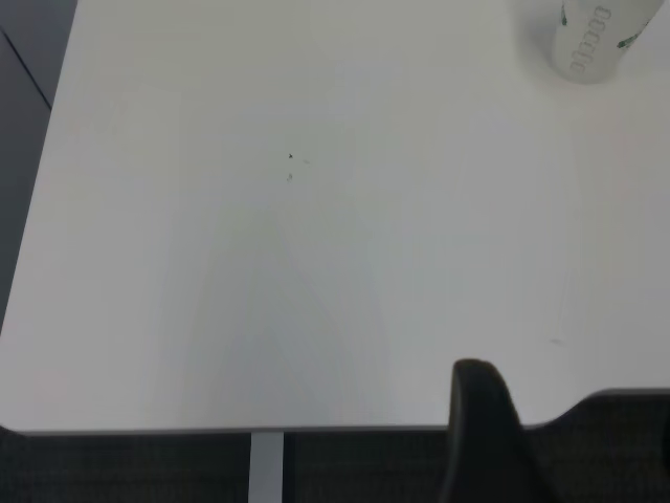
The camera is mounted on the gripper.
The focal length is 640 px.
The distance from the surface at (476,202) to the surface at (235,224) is 203 millimeters.
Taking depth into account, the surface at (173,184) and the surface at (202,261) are 80 millimeters apart.
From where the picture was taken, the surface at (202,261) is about 519 millimeters away.
